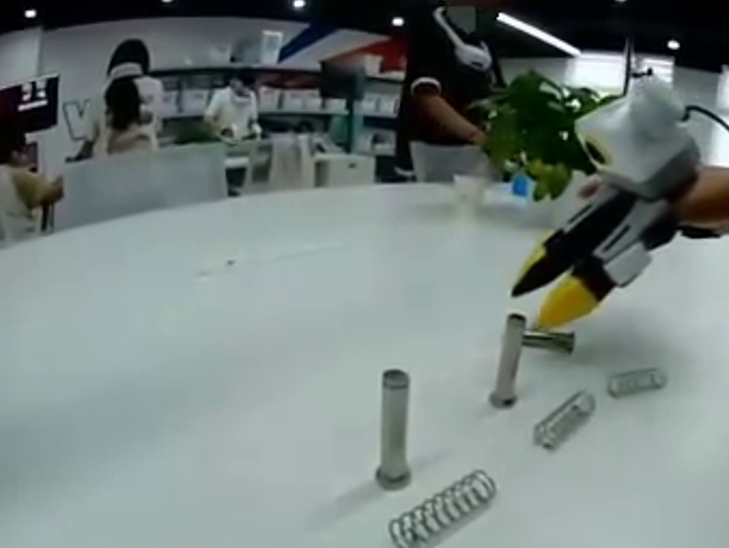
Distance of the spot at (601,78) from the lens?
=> Roughly 463cm
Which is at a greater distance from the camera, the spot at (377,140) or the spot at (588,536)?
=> The spot at (377,140)
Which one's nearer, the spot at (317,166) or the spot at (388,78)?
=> The spot at (317,166)
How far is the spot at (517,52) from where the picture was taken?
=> Roughly 533cm
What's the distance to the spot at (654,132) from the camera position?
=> Roughly 25cm
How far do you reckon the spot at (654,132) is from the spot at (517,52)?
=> Roughly 609cm
